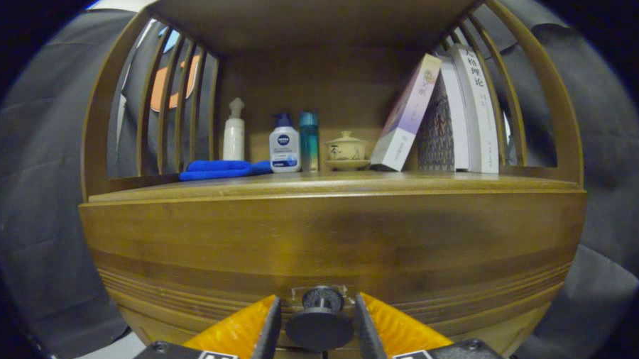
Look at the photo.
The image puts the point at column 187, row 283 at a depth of 0.14 m.
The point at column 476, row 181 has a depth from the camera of 0.13 m.
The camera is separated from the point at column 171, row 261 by 0.14 m.
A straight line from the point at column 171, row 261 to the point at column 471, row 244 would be 0.22 m long.
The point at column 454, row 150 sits 0.31 m from the camera.
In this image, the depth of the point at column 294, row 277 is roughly 0.13 m.
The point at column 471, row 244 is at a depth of 0.12 m.
